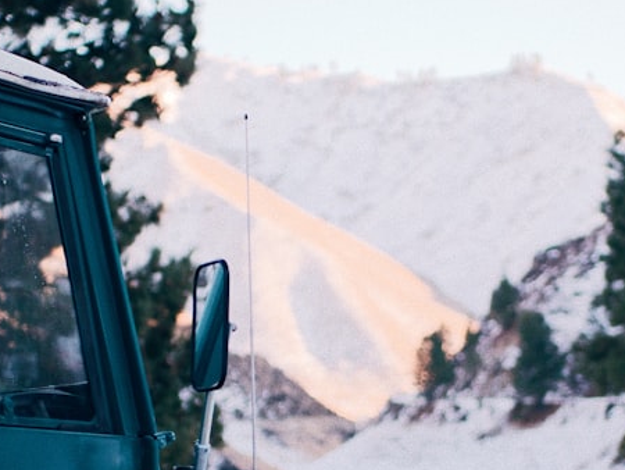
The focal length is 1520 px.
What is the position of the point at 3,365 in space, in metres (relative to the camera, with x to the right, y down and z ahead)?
(-0.57, 0.24, 2.82)

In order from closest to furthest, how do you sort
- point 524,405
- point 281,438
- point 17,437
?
1. point 17,437
2. point 524,405
3. point 281,438

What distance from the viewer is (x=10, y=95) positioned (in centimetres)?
293

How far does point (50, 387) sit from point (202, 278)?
37 cm

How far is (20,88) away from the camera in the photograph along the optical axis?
2.91 m

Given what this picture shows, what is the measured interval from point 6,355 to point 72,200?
36 cm

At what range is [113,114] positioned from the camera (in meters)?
16.2

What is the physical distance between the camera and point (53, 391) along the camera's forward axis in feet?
9.55

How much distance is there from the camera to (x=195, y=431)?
15.7 metres

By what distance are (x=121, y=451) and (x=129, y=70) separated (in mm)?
13850

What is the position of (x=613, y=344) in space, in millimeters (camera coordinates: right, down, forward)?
(5808, 2102, 29034)

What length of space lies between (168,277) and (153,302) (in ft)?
1.35

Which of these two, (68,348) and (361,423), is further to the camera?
(361,423)

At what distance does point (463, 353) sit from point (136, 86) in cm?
3503

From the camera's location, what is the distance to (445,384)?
49.7m

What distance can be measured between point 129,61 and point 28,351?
13.8 m

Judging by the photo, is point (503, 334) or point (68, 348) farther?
point (503, 334)

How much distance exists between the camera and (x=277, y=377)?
231 ft

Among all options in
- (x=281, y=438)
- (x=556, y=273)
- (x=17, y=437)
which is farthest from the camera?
(x=281, y=438)

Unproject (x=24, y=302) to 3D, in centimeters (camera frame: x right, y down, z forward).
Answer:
(-55, 13, 290)

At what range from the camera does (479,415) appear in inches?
1802

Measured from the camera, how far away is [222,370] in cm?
288

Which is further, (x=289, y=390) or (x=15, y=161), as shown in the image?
(x=289, y=390)
